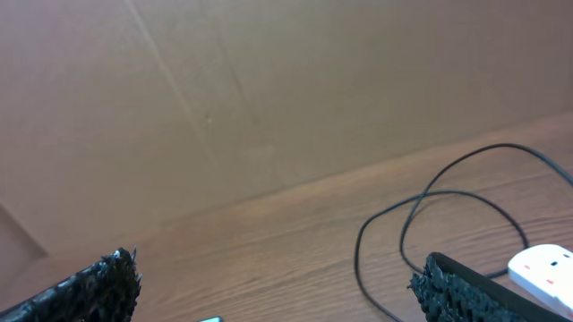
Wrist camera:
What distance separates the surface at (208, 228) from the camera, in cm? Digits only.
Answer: 70.6
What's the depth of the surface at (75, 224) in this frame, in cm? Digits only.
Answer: 86.4
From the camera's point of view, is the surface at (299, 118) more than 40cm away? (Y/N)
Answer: Y
